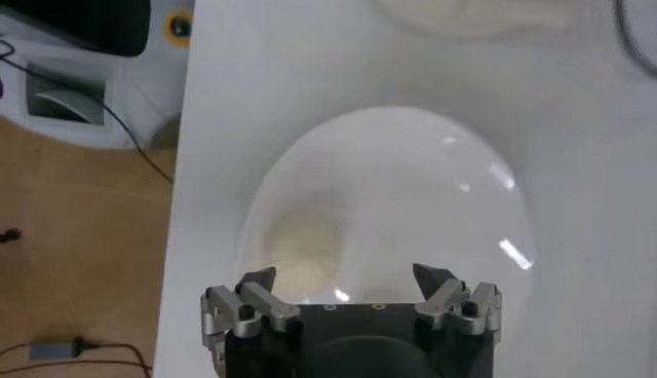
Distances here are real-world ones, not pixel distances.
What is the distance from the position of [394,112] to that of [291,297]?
0.709 ft

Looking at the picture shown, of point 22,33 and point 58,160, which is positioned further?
point 58,160

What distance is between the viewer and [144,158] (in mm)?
1058

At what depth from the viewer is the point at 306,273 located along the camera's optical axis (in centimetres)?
35.4

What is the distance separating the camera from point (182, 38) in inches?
31.61

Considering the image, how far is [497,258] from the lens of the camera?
1.221ft

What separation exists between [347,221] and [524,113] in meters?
0.237

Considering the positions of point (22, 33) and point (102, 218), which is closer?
point (22, 33)

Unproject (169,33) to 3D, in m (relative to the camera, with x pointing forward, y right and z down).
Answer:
(0.799, -0.384, -0.385)

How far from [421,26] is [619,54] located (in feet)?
0.803

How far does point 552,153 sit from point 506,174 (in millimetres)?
85

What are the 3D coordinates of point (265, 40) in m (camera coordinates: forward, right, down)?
(0.343, -0.067, -0.157)

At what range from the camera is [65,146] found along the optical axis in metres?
1.031

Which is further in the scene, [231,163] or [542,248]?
[542,248]

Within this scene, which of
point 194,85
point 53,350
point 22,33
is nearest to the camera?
point 194,85

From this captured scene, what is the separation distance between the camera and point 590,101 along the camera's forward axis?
0.392m

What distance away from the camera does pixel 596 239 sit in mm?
401

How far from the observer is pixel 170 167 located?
3.537 ft

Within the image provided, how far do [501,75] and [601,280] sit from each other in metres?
0.275

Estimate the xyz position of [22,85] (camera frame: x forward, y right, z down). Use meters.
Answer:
(0.763, -0.704, -0.249)

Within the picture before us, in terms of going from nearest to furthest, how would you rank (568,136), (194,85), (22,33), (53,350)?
(194,85), (568,136), (22,33), (53,350)

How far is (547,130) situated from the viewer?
38.7 centimetres

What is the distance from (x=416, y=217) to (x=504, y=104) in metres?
0.164
